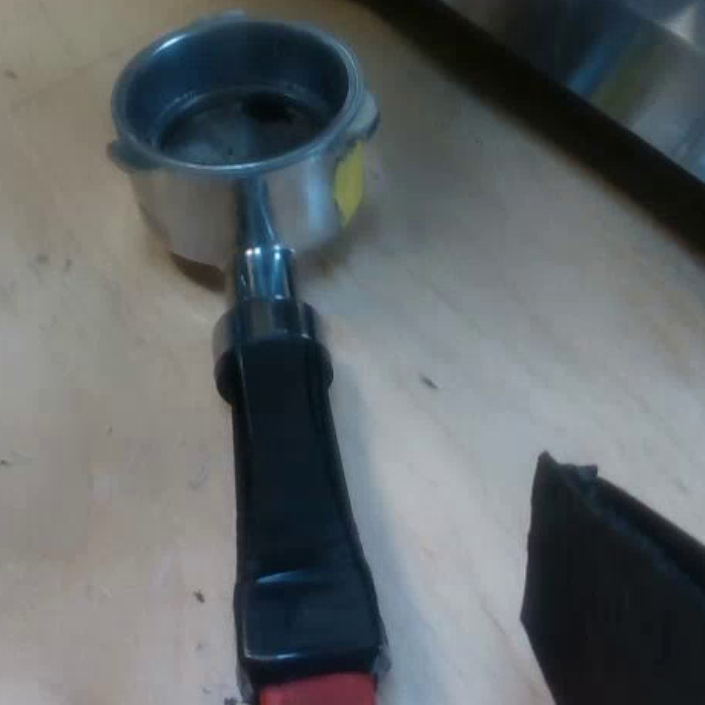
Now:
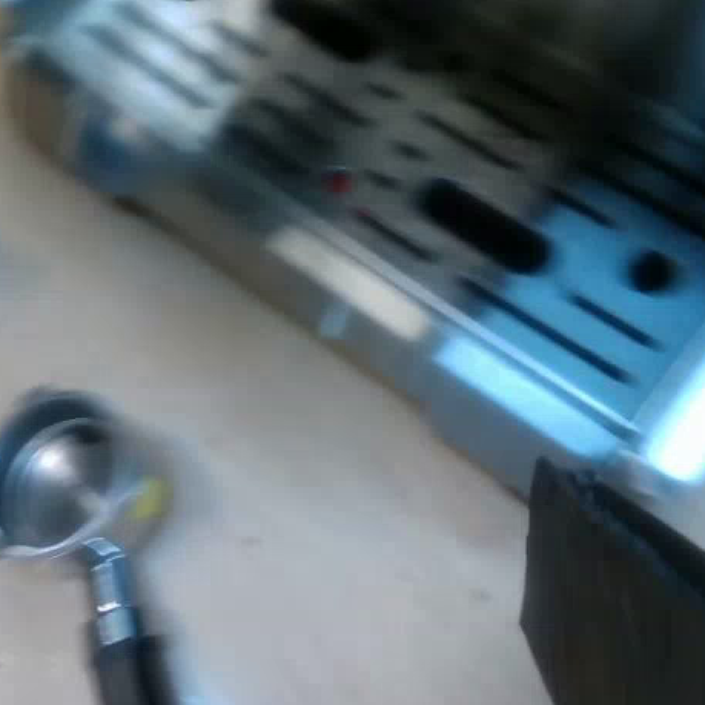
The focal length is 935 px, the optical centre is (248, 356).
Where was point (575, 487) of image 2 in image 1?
on the gripper
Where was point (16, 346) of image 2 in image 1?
hidden
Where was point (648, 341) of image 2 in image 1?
out of view
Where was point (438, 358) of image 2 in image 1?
out of view
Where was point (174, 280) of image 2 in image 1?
[359, 42]
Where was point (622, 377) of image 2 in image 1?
out of view
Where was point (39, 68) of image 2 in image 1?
out of view
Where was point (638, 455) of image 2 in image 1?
out of view
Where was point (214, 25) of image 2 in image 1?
out of view
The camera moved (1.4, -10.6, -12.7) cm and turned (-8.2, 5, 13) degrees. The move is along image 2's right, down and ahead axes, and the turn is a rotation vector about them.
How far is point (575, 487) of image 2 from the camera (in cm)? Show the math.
Match in image 1: it moves with the camera, so can't triangulate
Depth by eye ~ 10.1 cm
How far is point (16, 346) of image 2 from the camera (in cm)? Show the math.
Match in image 1: hidden, so can't triangulate
Depth by eye ~ 39.2 cm
